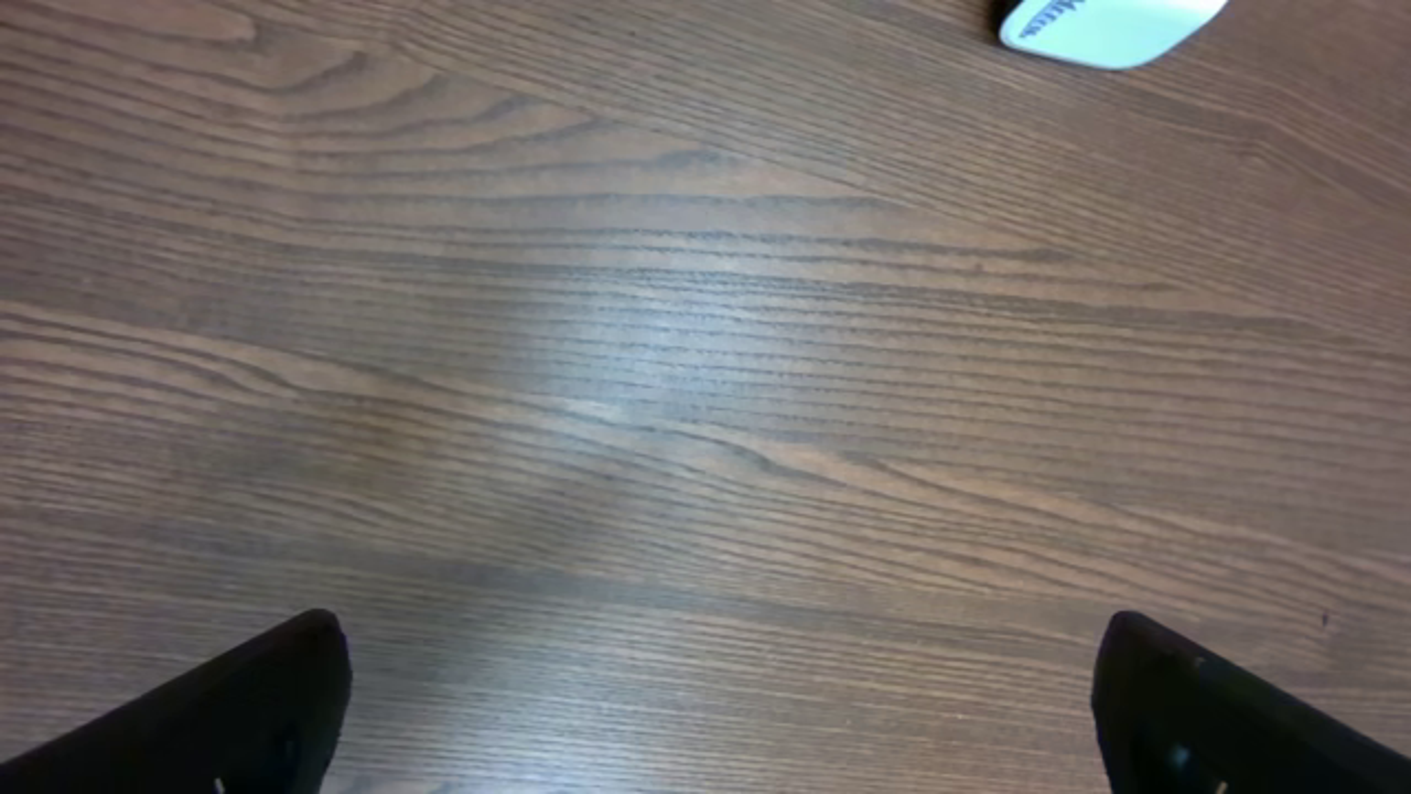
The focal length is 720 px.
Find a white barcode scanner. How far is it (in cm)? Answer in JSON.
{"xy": [1105, 34], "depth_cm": 32.8}
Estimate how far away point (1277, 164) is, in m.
0.395
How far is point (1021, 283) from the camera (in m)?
0.356
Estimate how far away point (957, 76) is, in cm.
34.5
